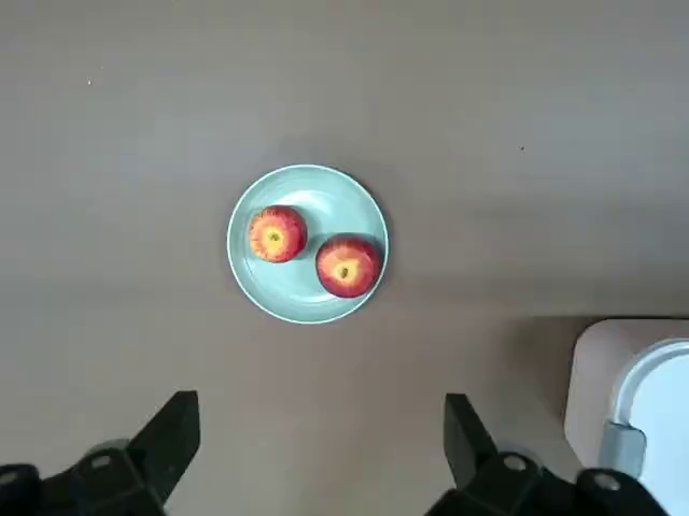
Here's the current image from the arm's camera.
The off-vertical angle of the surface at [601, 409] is 13°.
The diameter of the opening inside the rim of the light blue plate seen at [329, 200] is 0.188 m.
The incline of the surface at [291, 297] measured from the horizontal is 13°.
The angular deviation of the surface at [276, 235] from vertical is 87°.
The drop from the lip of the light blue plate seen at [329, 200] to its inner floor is 0.014 m.
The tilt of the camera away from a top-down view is 10°.
